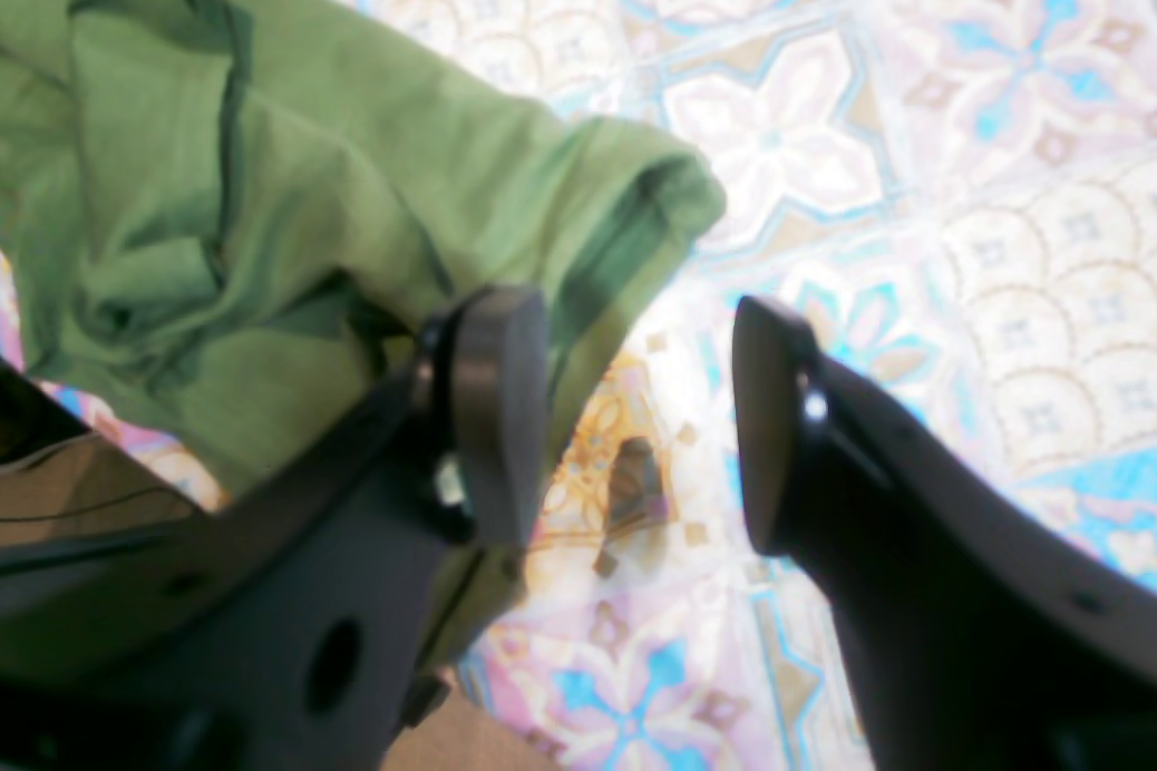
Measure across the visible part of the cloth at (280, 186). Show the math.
True size ≈ 16.7 cm
Edge pixels: (180, 438), (350, 12)
Apparent size = √((350 − 180)² + (438 − 12)²) = 459 px
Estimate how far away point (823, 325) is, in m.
0.21
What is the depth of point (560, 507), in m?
0.21
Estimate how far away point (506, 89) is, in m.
0.23
